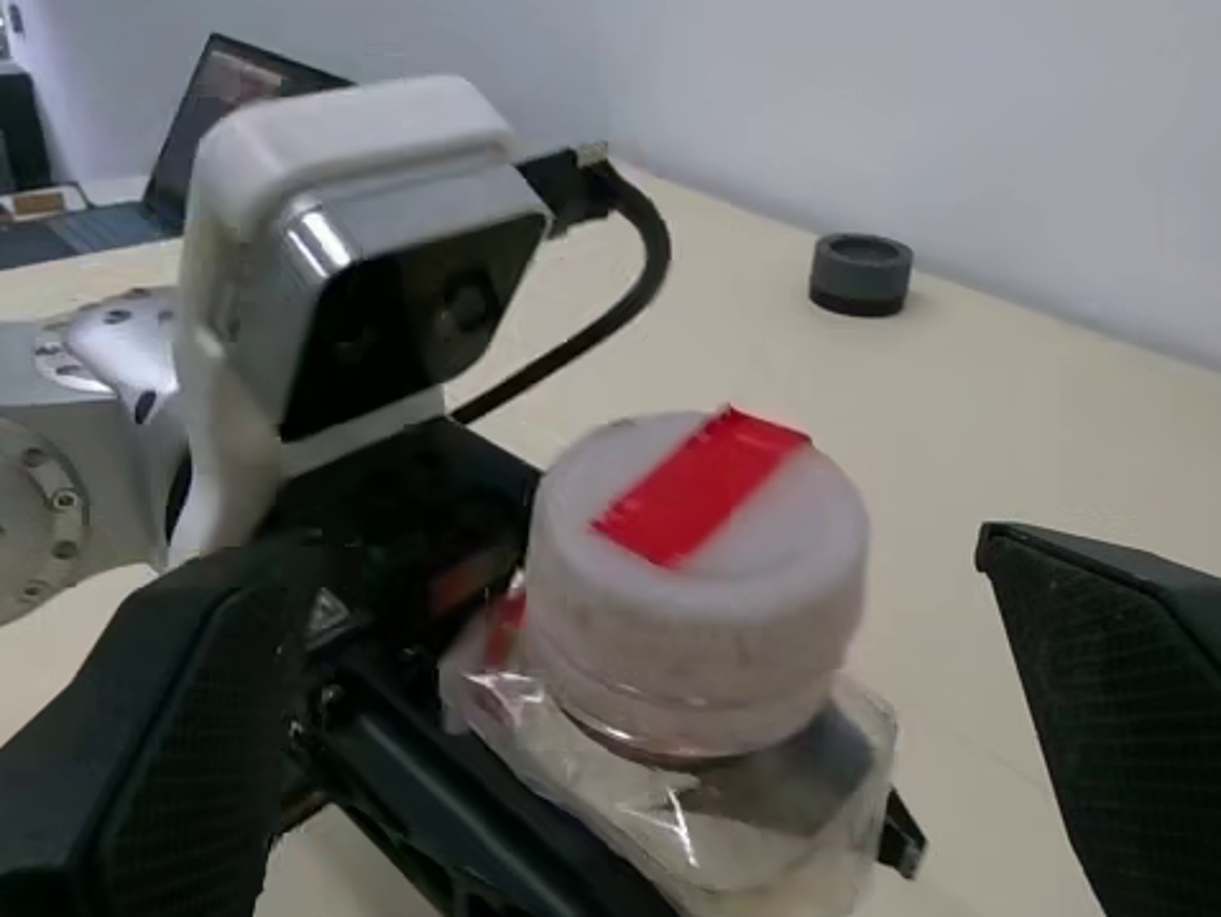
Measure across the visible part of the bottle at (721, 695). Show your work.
True span ≈ 4.8 cm
Opposite edges: (593, 830), (867, 544)
Apparent span = sqrt((867 - 593)^2 + (830 - 544)^2) = 396 px
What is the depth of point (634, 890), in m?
0.122
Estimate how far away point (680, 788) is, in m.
0.121
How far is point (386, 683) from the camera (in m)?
0.153
